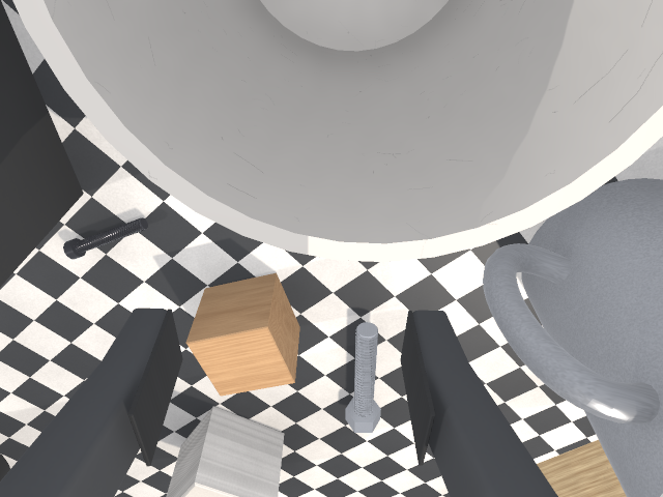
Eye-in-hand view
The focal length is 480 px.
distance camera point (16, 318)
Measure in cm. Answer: Roughly 22.0cm from the viewpoint.
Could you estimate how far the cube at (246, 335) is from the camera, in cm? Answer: Approximately 17.9cm.
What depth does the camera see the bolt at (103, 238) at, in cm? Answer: It's 18.7cm away.
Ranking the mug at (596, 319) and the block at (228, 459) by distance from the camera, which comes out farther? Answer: The block lies farther out.
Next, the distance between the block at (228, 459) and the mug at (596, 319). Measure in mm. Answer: 180mm or so.
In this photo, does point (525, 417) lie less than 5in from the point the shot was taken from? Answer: No
